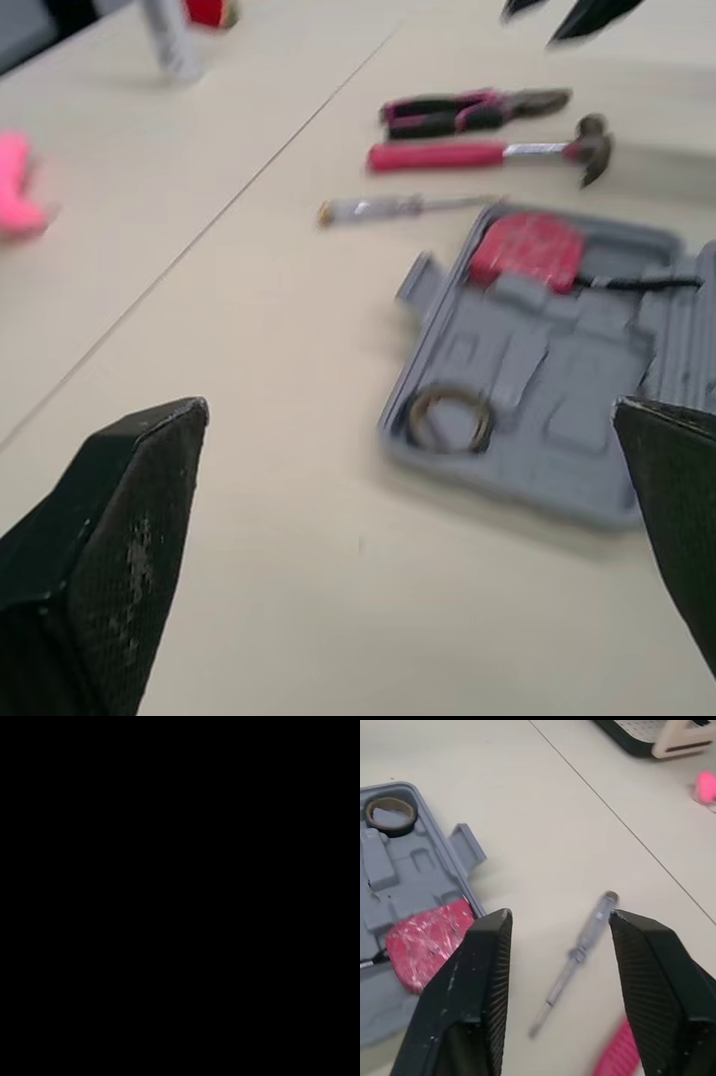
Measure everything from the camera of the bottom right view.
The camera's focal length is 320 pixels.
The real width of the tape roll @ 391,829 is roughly 4.5 centimetres.
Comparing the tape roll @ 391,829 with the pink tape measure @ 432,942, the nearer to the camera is the pink tape measure.
